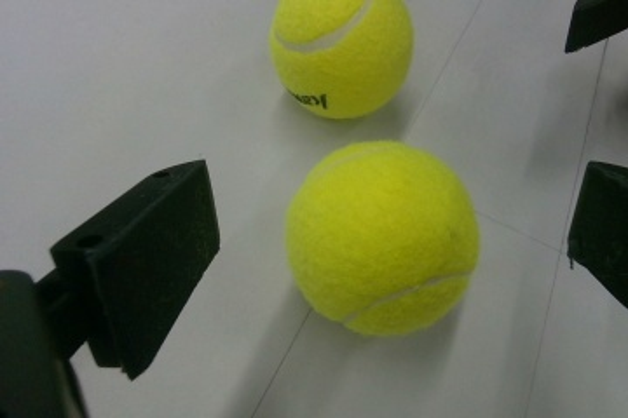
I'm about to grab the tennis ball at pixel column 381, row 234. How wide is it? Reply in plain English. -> 0.06 metres wide.
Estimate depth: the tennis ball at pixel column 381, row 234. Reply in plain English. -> That's 0.10 metres.
